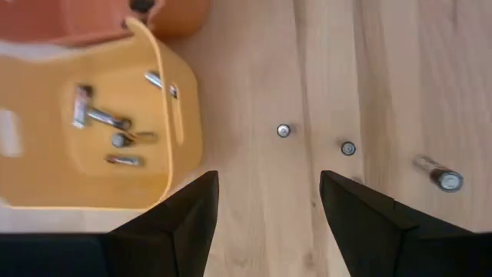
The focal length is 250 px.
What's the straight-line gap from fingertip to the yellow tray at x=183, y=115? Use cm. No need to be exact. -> 13cm
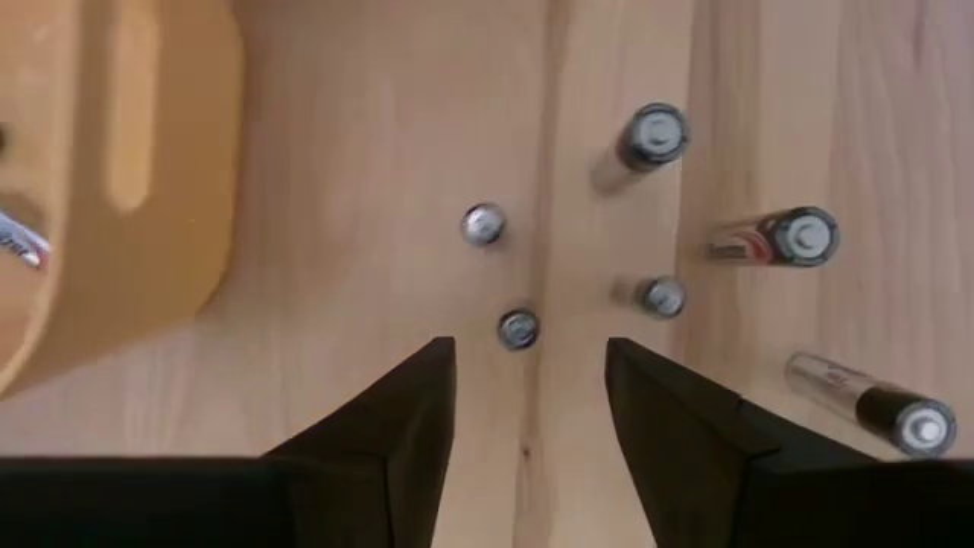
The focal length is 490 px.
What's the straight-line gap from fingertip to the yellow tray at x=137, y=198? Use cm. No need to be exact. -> 10cm
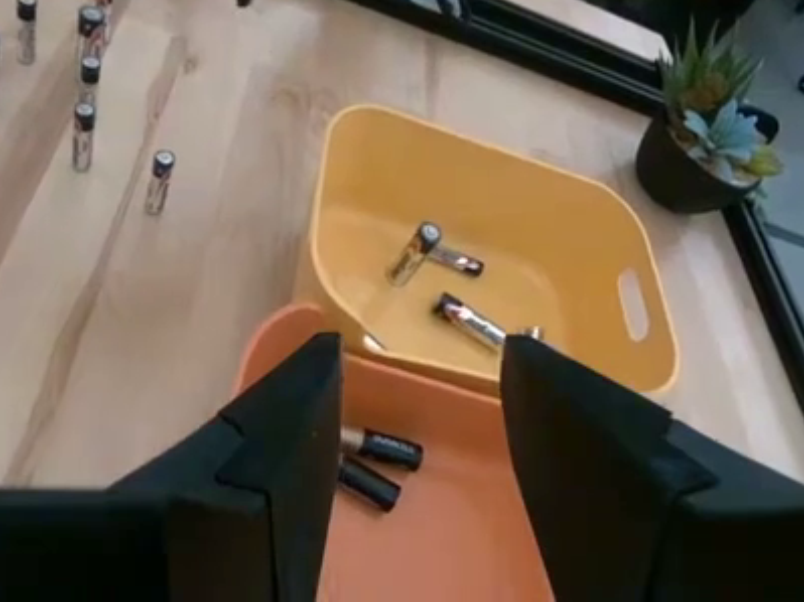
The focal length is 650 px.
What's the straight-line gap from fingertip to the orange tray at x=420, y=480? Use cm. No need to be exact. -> 23cm
